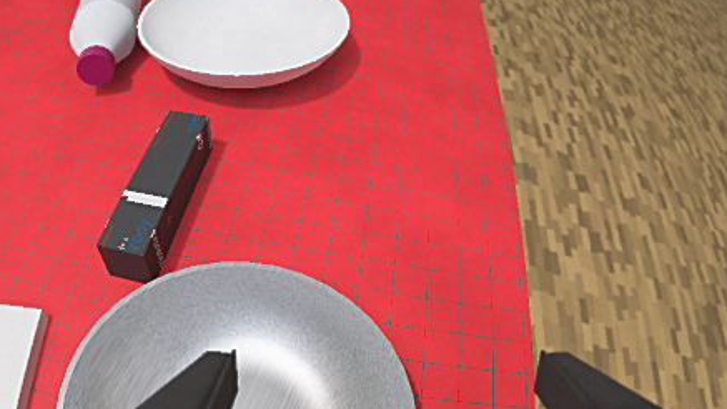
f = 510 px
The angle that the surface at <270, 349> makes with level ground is 28 deg.
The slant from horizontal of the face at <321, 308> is 59 deg.
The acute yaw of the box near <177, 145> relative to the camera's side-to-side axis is 83 deg.
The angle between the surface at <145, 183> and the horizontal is 0 deg.
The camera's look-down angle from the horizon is 49 deg.
